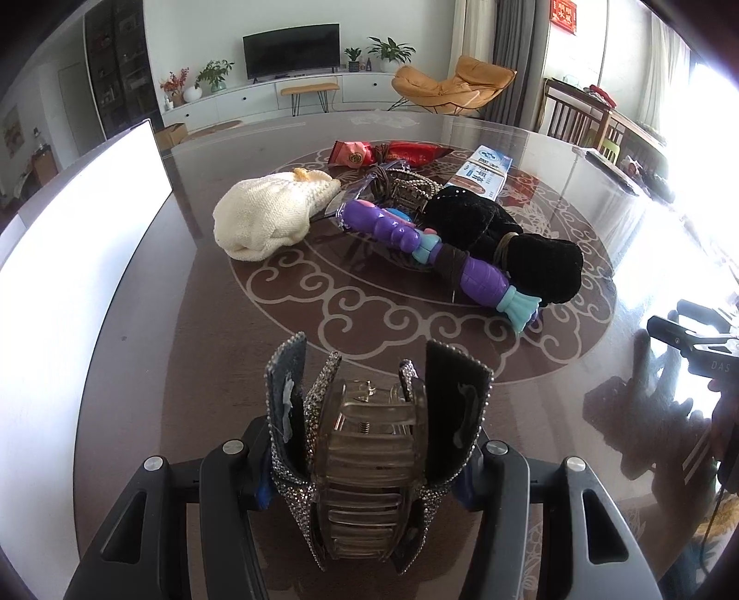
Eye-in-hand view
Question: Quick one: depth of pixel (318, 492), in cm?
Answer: 7.3

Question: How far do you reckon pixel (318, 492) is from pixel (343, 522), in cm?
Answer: 1.5

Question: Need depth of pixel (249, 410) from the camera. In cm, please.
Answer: 12.5

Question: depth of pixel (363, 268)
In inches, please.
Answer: 7.0

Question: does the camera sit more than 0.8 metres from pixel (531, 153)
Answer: no

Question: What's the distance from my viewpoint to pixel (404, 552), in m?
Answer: 0.075

